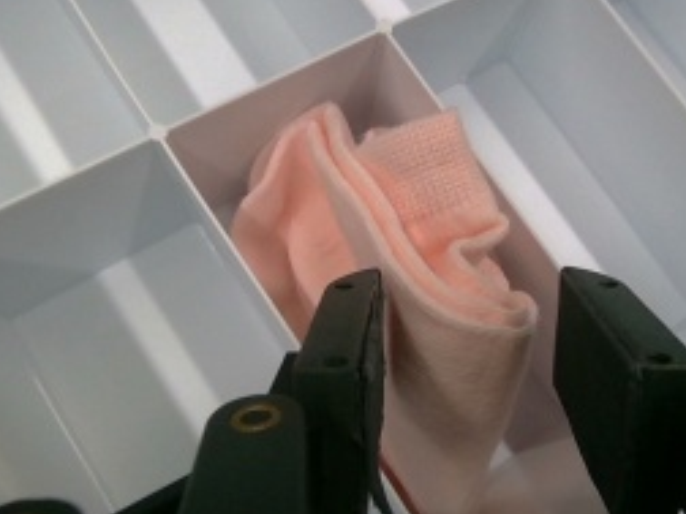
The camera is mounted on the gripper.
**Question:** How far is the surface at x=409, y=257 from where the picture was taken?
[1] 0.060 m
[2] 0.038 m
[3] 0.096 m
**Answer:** 3

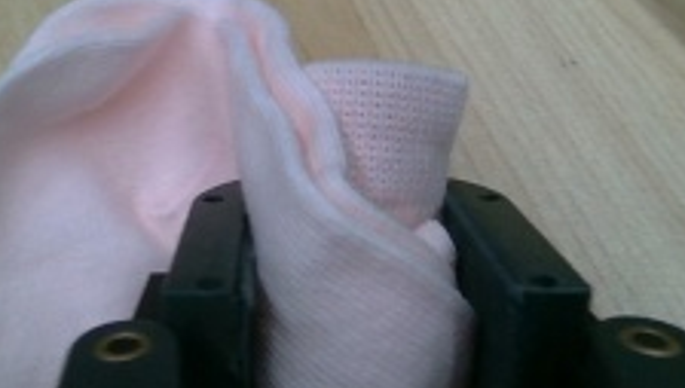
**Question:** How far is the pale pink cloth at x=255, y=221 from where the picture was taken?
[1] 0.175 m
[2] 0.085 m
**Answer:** 2

